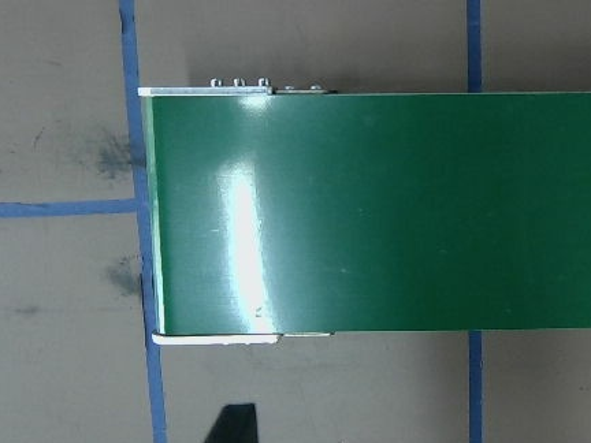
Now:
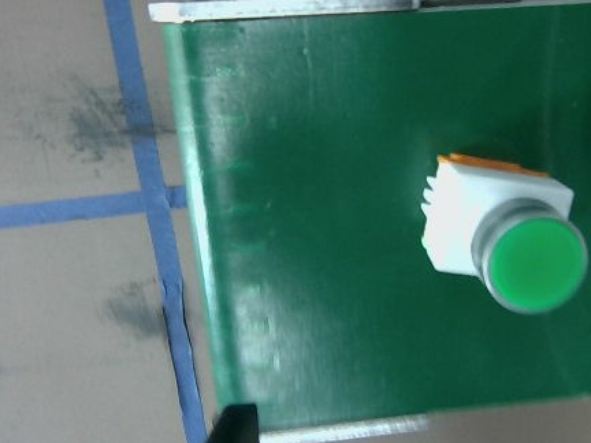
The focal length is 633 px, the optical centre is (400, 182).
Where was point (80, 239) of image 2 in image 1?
[96, 226]
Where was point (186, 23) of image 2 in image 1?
[154, 98]
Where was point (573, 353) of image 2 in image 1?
[365, 298]
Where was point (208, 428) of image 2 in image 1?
[162, 362]
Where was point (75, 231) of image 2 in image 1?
[94, 221]
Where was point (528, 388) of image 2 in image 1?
[338, 319]
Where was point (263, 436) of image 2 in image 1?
[180, 335]
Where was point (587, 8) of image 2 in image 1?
[363, 99]
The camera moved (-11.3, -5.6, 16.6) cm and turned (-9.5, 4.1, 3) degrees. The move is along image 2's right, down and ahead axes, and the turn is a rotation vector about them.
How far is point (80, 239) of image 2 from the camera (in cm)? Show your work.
In image 1: (96, 226)
Lens distortion: small
Corrected for the turn = (96, 226) rotated by (9.5, -4.1, -3) degrees = (38, 138)
Parallax in y = 138 - 239 = -101 px
Pixels from centre = 138 - 182 = -44 px
Depth = (focal length × move down - pixels from centre × move ahead) / parallax = (633 × (-5.6) - (-44) × 16.6) / (-101) = (-3544.8 - (-730.4)) / (-101) = -2814.4 / (-101) = 27.9 cm
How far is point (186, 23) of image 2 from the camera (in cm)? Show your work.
In image 1: (154, 98)
Lens distortion: small
Corrected for the turn = (154, 98) rotated by (9.5, -4.1, -3) degrees = (83, -1)
Parallax in x = 83 - 186 = -103 px
Pixels from centre = 83 - 400 = -317 px
Depth = (focal length × move right - pixels from centre × move ahead) / parallax = (633 × (-11.3) - (-317) × 16.6) / (-103) = (-7152.9 - (-5262.2)) / (-103) = -1890.7 / (-103) = 18.4 cm
